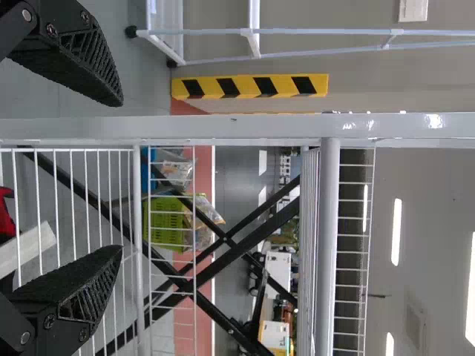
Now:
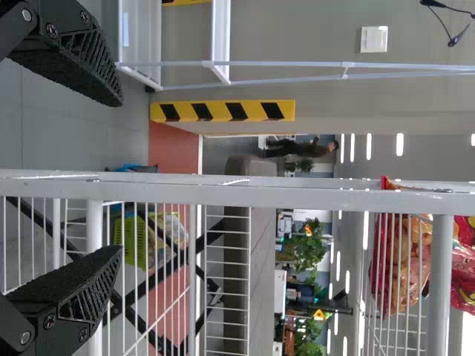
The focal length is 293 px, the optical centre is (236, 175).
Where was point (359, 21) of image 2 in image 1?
out of view
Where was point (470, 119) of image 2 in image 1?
out of view
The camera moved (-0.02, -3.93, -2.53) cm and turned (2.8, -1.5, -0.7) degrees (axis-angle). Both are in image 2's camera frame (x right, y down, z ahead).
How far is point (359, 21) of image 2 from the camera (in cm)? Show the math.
Same point in image 1: out of view, so can't triangulate
Estimated depth ≈ 141.4 cm
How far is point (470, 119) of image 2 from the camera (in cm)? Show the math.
Same point in image 1: out of view, so can't triangulate
Estimated depth ≈ 148.5 cm
